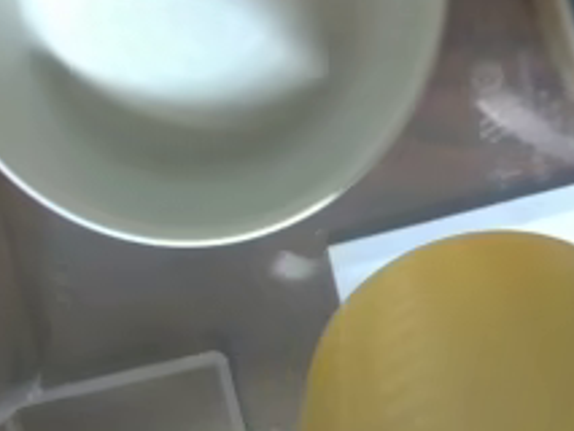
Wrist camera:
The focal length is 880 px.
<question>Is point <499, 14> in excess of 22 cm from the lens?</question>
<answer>Yes.</answer>
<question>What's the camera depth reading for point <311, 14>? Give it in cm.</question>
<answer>24.7 cm.</answer>
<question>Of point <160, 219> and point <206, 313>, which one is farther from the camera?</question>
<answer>Point <206, 313>.</answer>
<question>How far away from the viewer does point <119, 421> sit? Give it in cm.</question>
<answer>28.7 cm.</answer>
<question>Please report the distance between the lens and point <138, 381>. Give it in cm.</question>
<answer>28.5 cm.</answer>
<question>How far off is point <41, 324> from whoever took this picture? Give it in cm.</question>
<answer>28.2 cm.</answer>
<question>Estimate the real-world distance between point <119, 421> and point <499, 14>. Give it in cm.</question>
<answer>17.6 cm.</answer>
